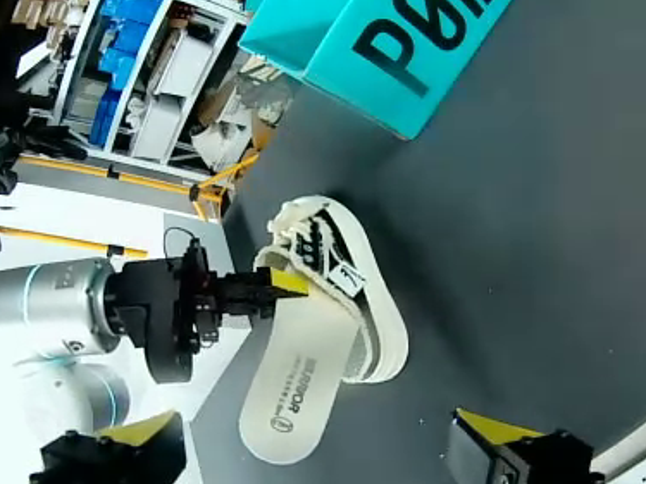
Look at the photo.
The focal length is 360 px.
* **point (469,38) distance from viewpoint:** 32.7 centimetres
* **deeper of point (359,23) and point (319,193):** point (319,193)
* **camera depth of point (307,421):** 26.4 centimetres
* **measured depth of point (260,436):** 25.3 centimetres
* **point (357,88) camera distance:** 33.0 centimetres
